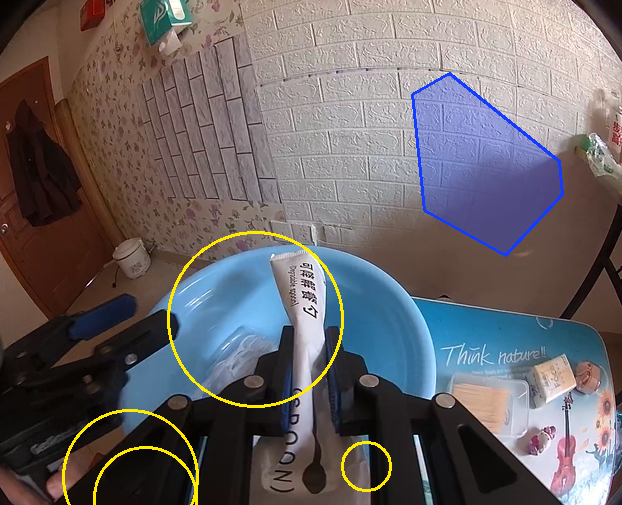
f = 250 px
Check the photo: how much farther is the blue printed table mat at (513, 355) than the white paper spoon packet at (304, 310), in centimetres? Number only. 8.6
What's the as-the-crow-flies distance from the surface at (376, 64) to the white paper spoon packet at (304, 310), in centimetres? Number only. 60.6
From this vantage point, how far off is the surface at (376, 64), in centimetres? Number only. 45.4
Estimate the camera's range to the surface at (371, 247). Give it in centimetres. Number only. 80.3
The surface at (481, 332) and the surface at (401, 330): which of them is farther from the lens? surface at (481, 332)
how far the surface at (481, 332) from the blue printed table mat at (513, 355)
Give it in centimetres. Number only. 5.4
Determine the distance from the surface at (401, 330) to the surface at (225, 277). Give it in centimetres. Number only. 18.6
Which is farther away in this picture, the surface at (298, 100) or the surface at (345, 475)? surface at (298, 100)
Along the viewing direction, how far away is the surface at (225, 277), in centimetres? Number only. 26.0
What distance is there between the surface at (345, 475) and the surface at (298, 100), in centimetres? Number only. 72.2
